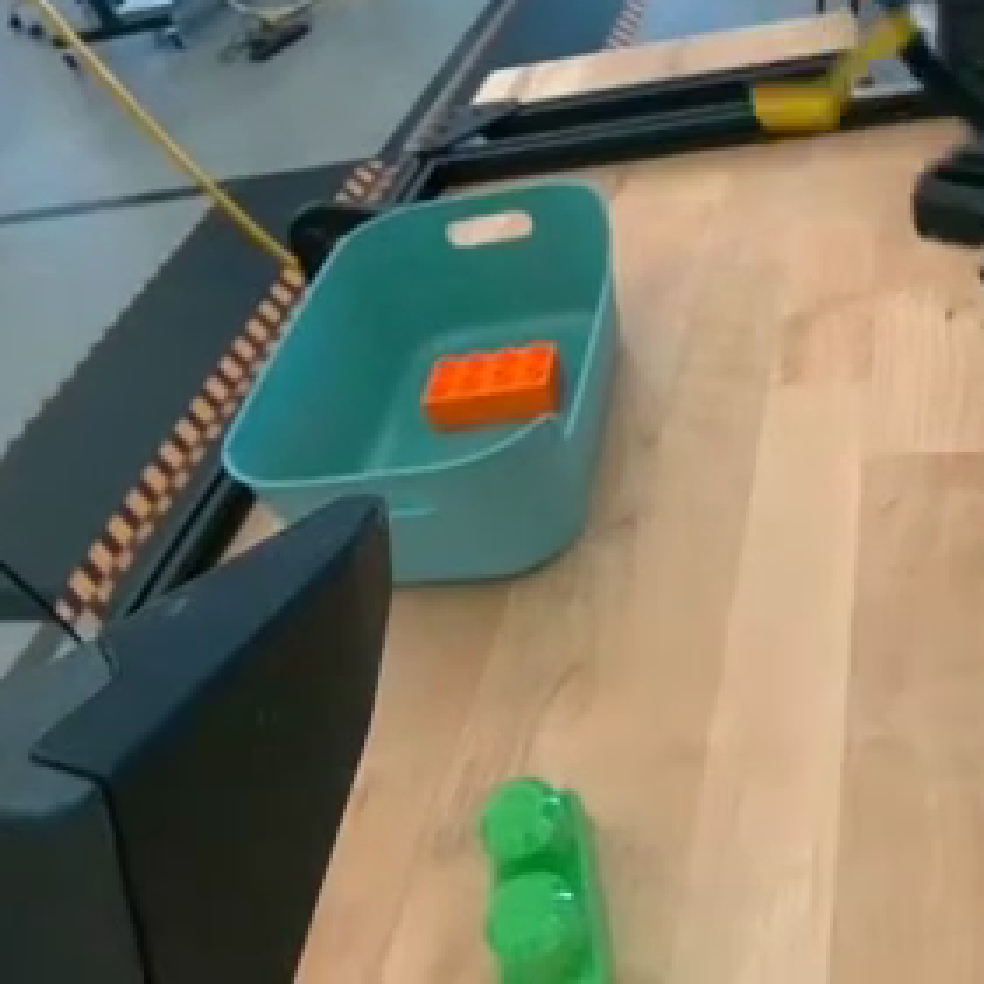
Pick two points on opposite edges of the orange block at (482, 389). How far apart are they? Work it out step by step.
Actual span ≈ 6.9 cm
Endpoints: (425, 398), (559, 377)
Span in the image = √((559 − 425)² + (398 − 377)²) = 136 px
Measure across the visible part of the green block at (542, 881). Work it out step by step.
Actual span ≈ 3.1 cm
Endpoints: (495, 885), (596, 878)
Span in the image = √((596 − 495)² + (885 − 878)²) = 101 px
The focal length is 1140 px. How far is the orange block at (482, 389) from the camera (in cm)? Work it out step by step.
Distance from the camera = focal length × actual span ÷ span in the image = 1140 × 6.9 ÷ 136 = 57.8 cm
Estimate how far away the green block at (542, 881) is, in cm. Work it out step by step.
Distance from the camera = focal length × actual span ÷ span in the image = 1140 × 3.1 ÷ 101 = 35.0 cm
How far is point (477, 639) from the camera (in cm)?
45.6
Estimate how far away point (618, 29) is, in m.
3.264
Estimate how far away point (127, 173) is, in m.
3.517
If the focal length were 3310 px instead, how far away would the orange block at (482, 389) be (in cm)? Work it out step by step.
Distance from the camera = focal length × actual span ÷ span in the image = 3310 × 6.9 ÷ 136 = 167.9 cm
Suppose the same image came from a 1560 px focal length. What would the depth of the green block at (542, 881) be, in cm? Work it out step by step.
Distance from the camera = focal length × actual span ÷ span in the image = 1560 × 3.1 ÷ 101 = 47.9 cm
